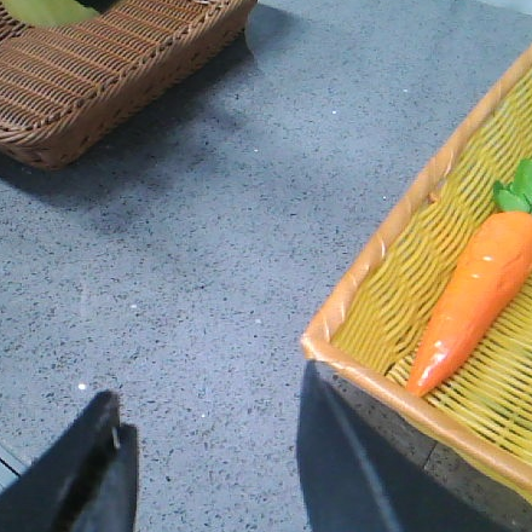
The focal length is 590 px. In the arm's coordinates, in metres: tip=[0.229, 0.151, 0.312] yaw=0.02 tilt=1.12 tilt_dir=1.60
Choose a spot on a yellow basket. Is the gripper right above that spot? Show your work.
Yellow basket: pixel (513, 411)
Going straight down, the gripper lands: below the image
Offset right in the image ≈ 0.155 m
Offset up in the image ≈ 0.109 m
Image right, in the arm's axes = (cos(yaw), sin(yaw)) = (cos(0.02), sin(0.02)) = (1.000, 0.020)
Image up, in the arm's axes = (-sin(yaw), cos(yaw)) = (-0.020, 1.000)
Move = offset right × image right + offset up × image up = 0.155 × (1.000, 0.020) + 0.109 × (-0.020, 1.000) = (0.153, 0.112) m
Goal = tip + move = (0.229, 0.151) + (0.153, 0.112) = (0.382, 0.263) m
Distance to move = √(0.153² + 0.112²) = 0.190 m
Lined up (within 0.02 m)? 0.190 ≥ 0.02, so no
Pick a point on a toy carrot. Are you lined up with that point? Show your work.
Toy carrot: pixel (499, 256)
Going straight down, the gripper lands: below the image
Offset right in the image ≈ 0.163 m
Offset up in the image ≈ 0.185 m
Image right, in the arm's axes = (cos(yaw), sin(yaw)) = (cos(0.02), sin(0.02)) = (1.000, 0.020)
Image up, in the arm's axes = (-sin(yaw), cos(yaw)) = (-0.020, 1.000)
Move = offset right × image right + offset up × image up = 0.163 × (1.000, 0.020) + 0.185 × (-0.020, 1.000) = (0.159, 0.188) m
Goal = tip + move = (0.229, 0.151) + (0.159, 0.188) = (0.388, 0.339) m
Distance to move = √(0.159² + 0.188²) = 0.246 m
Lined up (within 0.02 m)? 0.246 ≥ 0.02, so no
